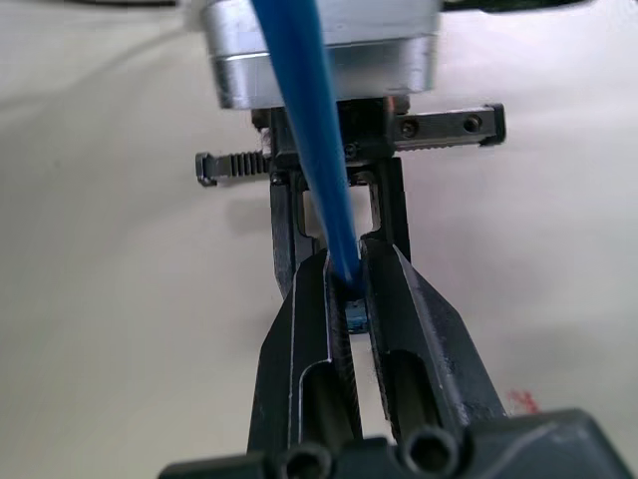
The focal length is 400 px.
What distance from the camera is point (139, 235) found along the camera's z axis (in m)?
0.175

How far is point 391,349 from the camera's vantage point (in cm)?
6.4

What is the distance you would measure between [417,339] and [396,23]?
59 millimetres

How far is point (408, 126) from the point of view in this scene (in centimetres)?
13.0

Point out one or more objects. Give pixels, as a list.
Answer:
- blue cable (308,131)

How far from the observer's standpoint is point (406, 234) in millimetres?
134

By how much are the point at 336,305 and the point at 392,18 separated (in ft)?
0.184

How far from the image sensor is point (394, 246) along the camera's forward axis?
0.286 feet

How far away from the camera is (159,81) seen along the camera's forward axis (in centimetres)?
19.9

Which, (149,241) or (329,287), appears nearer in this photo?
(329,287)

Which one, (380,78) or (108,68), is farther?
(108,68)

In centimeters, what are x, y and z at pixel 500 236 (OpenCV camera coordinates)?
(8.0, -0.1, 16.6)

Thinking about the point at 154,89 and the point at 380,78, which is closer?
the point at 380,78

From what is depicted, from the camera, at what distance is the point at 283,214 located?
0.125 meters

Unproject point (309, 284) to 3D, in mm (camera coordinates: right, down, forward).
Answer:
(-1, 9, 80)

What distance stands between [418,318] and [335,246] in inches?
0.79

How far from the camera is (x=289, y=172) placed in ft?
0.413

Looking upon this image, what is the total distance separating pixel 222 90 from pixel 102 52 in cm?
16.5
